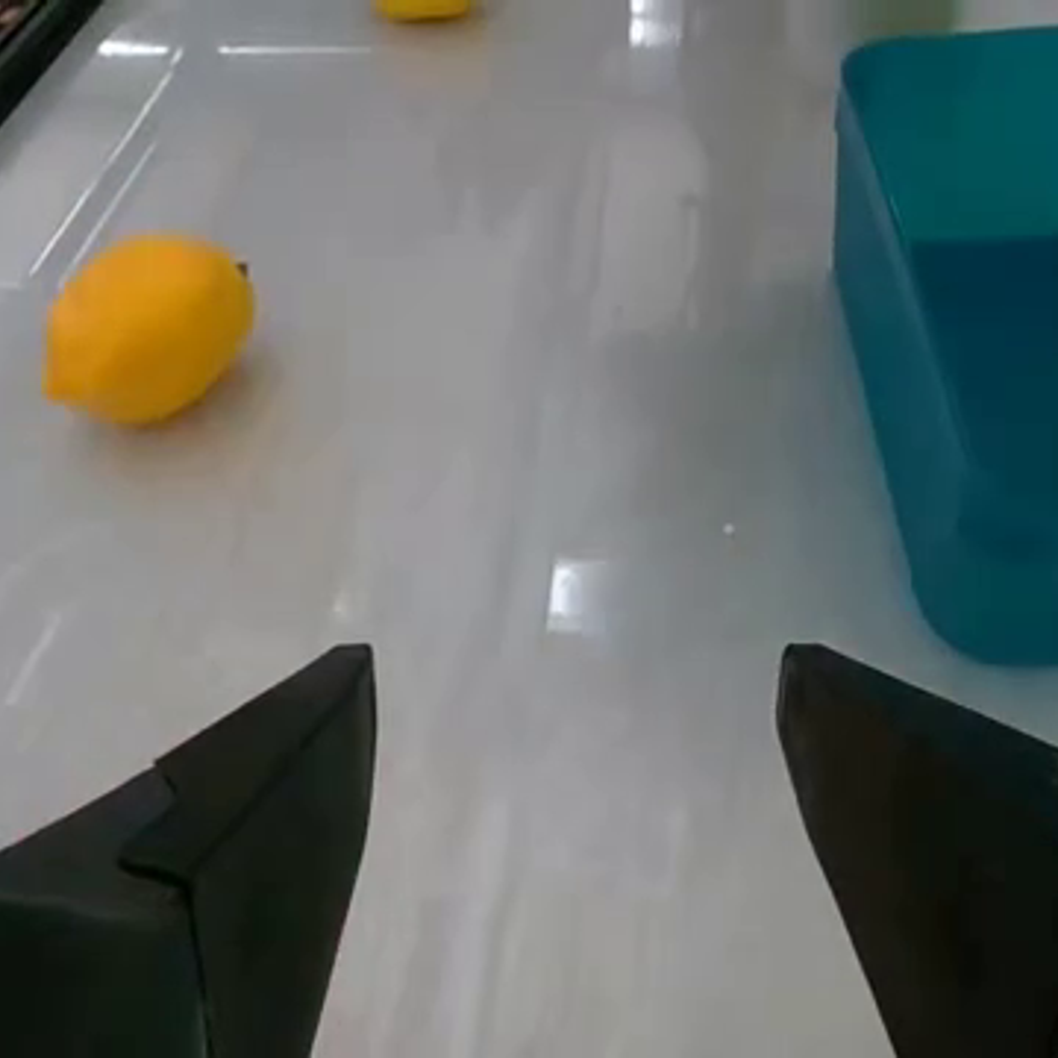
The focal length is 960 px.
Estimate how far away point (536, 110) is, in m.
0.414
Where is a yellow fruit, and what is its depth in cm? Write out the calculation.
Position in the image: (148, 324)
Edge pixels: (115, 423), (178, 236)
Apparent size = √((178 - 115)² + (423 - 236)²) = 197 px
True size ≈ 6.1 cm
Depth = focal length · true size / apparent size = 960 · 6.1 / 197 = 29.7 cm
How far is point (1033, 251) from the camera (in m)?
0.318
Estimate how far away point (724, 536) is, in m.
0.265
